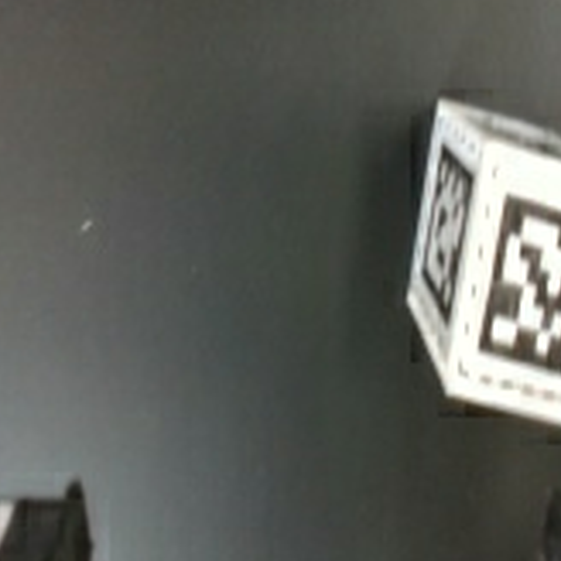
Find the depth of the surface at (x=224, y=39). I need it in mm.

Roughly 128 mm.

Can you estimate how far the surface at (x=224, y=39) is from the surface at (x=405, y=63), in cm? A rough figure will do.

Best guess: 4 cm.

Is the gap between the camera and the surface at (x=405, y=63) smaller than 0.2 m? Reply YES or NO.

YES

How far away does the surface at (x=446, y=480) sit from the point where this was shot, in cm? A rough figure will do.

I'd say 15 cm.

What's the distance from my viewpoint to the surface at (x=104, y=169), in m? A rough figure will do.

0.13 m or so.

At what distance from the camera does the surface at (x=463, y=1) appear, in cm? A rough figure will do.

About 13 cm.

